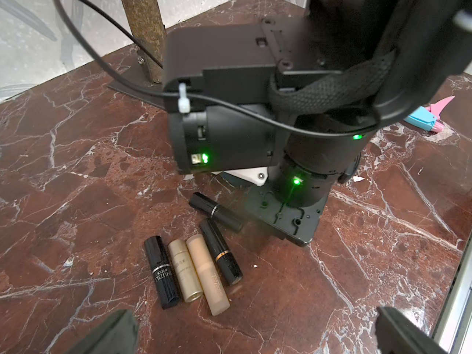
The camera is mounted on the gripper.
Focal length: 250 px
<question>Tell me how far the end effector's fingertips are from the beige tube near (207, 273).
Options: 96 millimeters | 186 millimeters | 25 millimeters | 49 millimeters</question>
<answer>186 millimeters</answer>
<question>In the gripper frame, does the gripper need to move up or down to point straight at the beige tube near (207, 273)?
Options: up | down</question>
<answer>down</answer>
